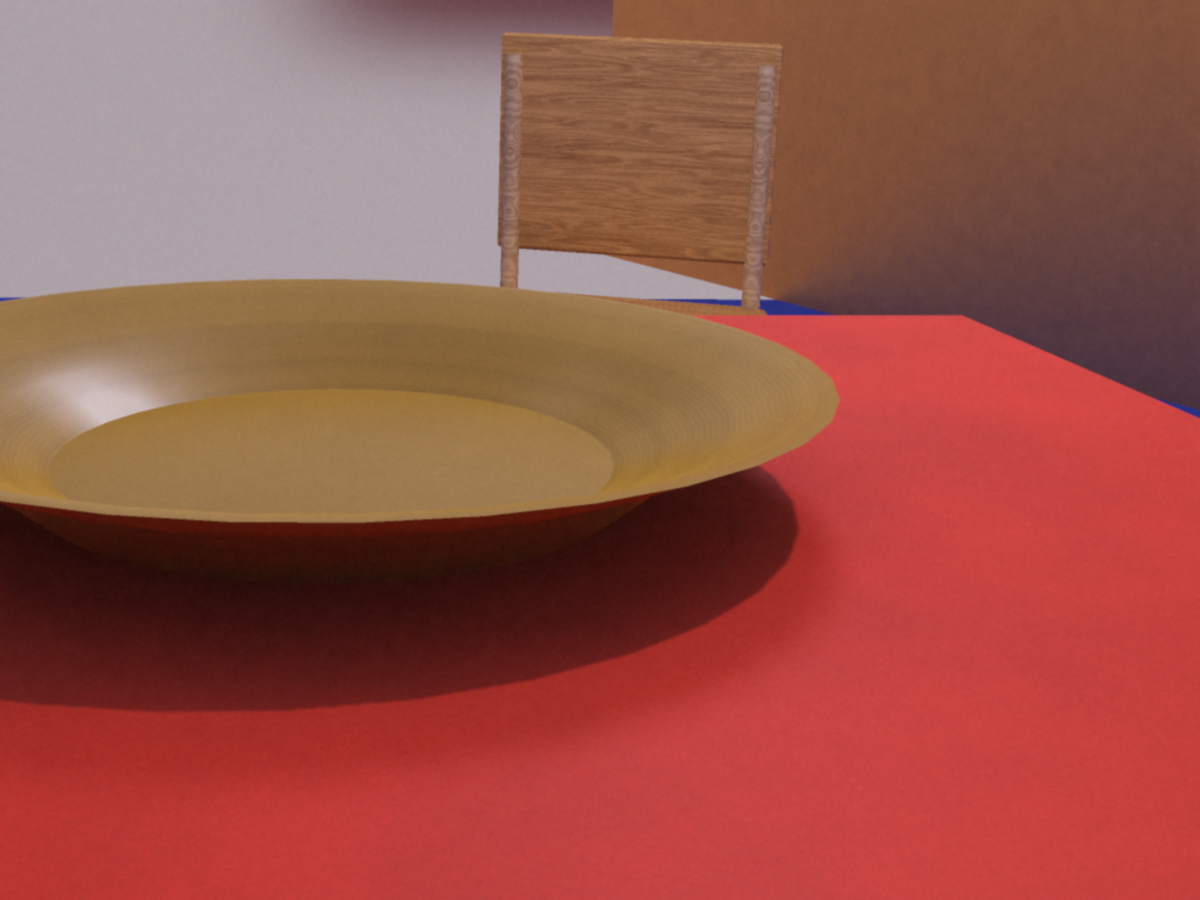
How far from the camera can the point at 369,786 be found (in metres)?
0.14

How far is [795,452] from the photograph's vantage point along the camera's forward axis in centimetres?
26.9

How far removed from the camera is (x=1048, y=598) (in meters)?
0.20

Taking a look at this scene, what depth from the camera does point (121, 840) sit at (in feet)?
0.44

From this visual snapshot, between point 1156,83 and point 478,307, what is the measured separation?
3796 millimetres

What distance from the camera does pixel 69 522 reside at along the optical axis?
18.9 cm

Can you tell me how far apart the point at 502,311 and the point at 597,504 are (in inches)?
5.21

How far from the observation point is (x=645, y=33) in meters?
5.44

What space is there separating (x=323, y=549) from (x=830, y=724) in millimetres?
67

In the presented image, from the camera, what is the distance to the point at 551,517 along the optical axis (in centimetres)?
18.3

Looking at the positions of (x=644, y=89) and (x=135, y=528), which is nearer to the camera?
(x=135, y=528)

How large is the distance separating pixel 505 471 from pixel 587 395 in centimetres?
4.1

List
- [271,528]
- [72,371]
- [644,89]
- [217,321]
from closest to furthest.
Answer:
[271,528]
[72,371]
[217,321]
[644,89]

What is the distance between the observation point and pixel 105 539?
7.57 inches

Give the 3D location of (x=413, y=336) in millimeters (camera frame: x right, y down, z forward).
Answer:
(-38, -23, 297)

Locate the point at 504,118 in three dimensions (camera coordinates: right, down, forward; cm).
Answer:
(-14.5, -50.3, 224.0)

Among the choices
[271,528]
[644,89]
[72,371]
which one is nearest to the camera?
[271,528]

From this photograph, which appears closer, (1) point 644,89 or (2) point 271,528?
(2) point 271,528

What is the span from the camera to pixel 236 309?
0.30 m

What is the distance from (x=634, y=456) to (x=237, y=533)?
84mm

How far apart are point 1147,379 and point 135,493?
12.849 feet

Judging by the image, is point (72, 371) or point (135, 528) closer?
point (135, 528)

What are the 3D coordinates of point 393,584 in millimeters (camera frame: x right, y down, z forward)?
(-28, 18, 198)
